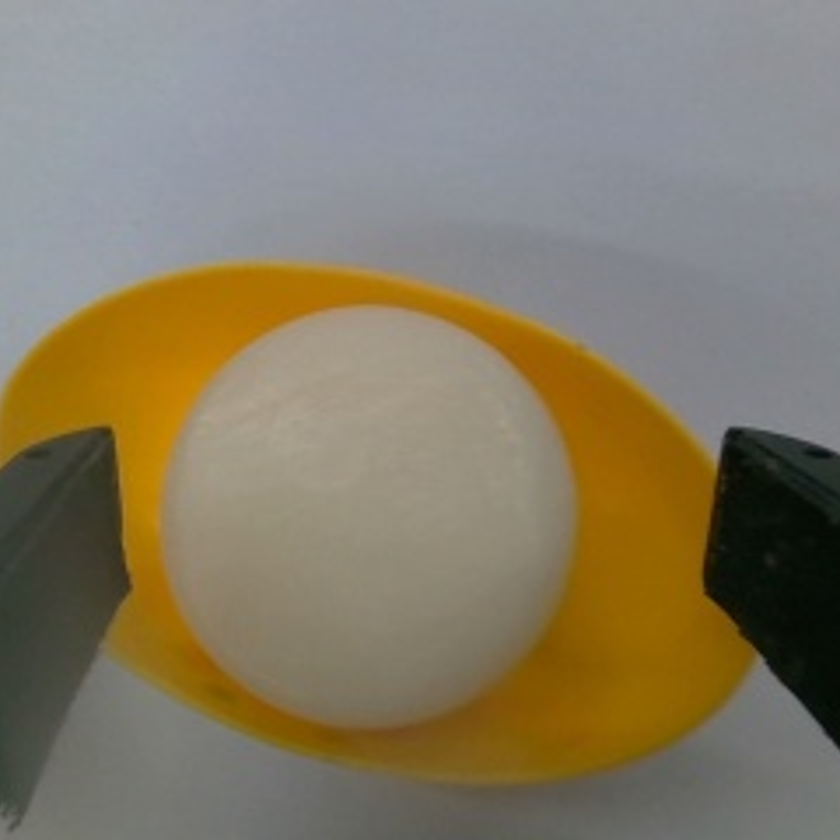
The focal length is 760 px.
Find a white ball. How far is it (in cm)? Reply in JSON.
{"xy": [369, 516], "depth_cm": 11.4}
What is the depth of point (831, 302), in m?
0.17
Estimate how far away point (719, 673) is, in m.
0.10
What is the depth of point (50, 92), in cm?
21.9
